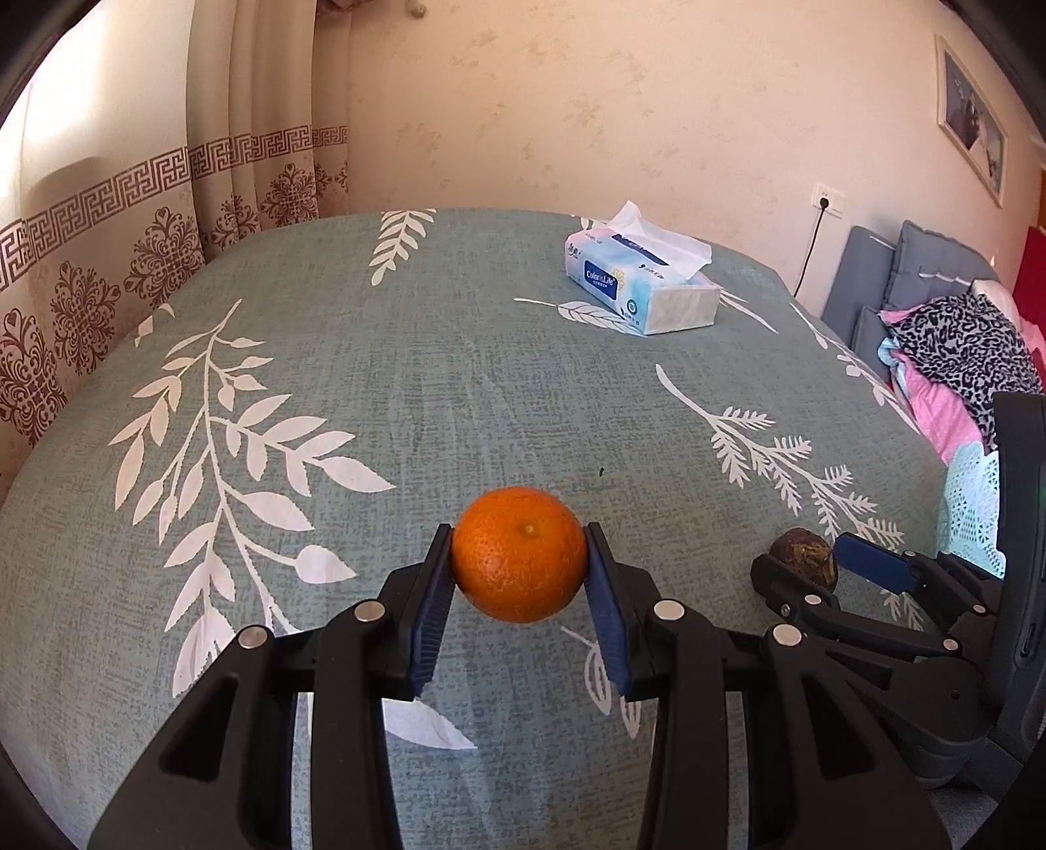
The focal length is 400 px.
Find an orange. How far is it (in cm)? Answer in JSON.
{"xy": [517, 544], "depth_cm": 10.1}
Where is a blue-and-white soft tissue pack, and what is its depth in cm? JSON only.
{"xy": [644, 270], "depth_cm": 29.0}
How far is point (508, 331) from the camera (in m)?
0.28
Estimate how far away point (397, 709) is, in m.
0.11
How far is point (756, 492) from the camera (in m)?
0.20
